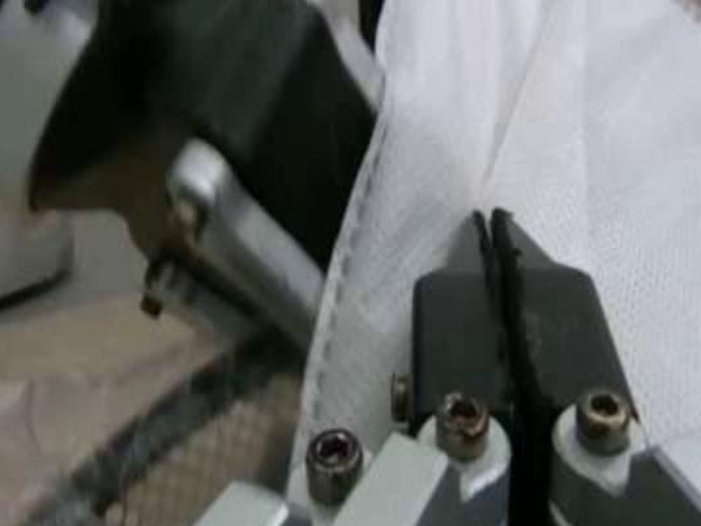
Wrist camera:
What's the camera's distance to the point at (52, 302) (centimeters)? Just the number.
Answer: 154.2
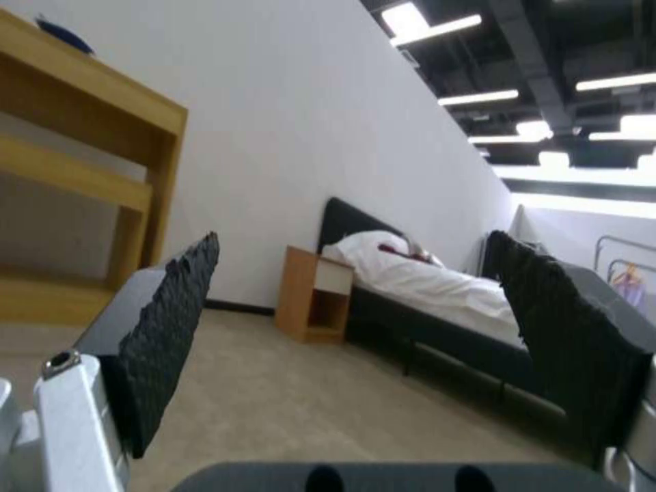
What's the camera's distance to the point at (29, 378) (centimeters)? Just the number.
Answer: 92.5
